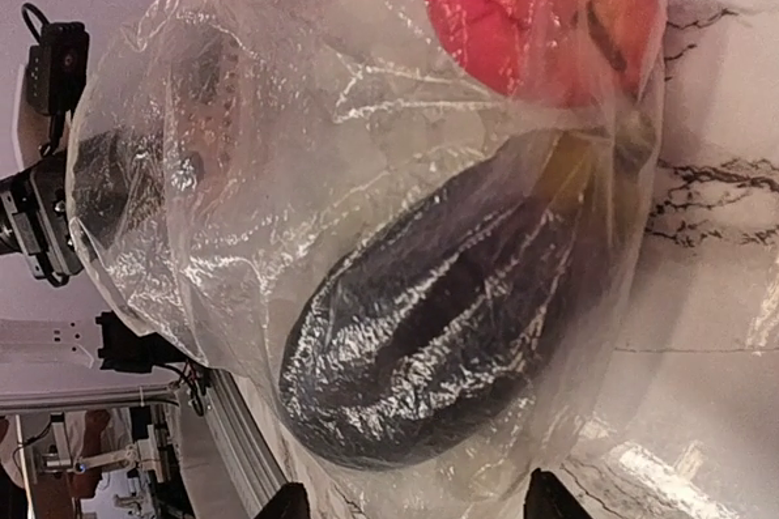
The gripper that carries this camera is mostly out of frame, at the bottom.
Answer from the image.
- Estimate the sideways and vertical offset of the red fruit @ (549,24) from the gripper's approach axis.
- 3 cm to the right, 10 cm up
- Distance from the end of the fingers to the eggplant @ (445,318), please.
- 4 cm
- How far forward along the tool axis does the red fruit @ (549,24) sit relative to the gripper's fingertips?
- 5 cm
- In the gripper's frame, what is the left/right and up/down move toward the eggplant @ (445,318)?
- 1 cm to the right, 3 cm up
